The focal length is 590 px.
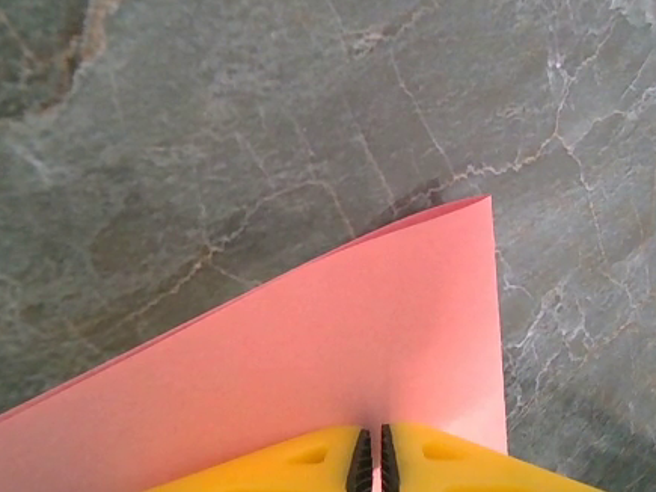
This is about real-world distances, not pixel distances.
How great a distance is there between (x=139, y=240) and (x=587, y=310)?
0.091 m

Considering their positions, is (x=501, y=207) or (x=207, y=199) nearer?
(x=207, y=199)

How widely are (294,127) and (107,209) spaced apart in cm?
2.3

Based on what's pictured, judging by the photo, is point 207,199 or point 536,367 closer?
point 207,199

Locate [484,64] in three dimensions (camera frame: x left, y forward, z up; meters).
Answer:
(-0.022, 0.082, 0.026)

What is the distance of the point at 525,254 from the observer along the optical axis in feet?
0.330

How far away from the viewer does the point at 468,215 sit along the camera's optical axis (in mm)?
89

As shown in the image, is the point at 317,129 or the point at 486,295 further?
the point at 486,295

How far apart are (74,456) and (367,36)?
0.193 feet

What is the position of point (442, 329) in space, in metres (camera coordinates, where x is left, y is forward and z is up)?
(-0.018, 0.094, -0.013)

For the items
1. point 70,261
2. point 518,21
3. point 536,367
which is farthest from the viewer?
point 536,367

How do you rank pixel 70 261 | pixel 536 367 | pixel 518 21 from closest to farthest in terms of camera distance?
pixel 70 261 < pixel 518 21 < pixel 536 367

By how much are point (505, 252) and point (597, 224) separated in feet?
0.082

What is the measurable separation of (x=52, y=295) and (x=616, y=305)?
0.355 feet

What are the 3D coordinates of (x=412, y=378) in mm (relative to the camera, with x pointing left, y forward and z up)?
(-13, 94, -21)

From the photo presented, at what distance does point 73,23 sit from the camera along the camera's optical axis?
0.181ft

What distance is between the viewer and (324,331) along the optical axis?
0.268ft

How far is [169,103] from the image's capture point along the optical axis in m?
0.062

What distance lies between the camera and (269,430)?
0.267ft

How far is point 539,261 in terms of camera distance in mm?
104

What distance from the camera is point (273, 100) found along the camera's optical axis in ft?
0.222

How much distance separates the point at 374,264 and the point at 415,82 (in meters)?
0.025

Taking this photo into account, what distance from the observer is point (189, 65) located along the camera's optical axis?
0.202 ft
